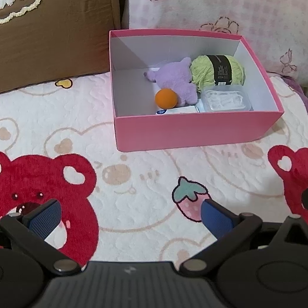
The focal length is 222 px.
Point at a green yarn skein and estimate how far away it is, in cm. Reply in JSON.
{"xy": [217, 69], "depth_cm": 38.7}
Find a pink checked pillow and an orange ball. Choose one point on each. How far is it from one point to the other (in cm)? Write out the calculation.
Pink checked pillow: pixel (239, 6), depth: about 33.6 cm
Orange ball: pixel (166, 98), depth: about 38.9 cm
Difference across the image: about 25.3 cm
Depth difference = 38.9 - 33.6 = 5.3 cm
Total distance = sqrt(difference across the image^2 + depth difference^2) = sqrt(25.3^2 + 5.3^2) = 25.8 cm
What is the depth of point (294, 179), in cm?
35.0
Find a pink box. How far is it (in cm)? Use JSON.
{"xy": [195, 130], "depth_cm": 33.2}
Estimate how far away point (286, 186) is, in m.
0.346
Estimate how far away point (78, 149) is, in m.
0.391
